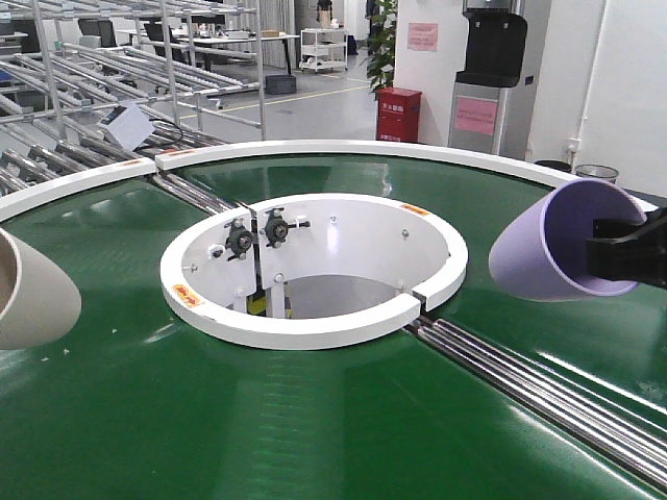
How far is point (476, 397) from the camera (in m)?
0.741
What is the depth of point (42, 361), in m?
0.817
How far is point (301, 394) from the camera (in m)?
0.743
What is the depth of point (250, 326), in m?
0.830
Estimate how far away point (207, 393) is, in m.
0.746
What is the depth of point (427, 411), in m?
0.716
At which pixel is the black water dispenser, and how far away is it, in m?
(494, 106), 3.314 m
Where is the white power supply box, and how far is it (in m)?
(127, 123), 1.992 m
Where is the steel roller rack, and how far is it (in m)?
(120, 97), 2.380 m
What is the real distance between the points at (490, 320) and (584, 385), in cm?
19.4
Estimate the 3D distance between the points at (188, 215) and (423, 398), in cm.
84.9
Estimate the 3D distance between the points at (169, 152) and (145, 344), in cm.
99.0
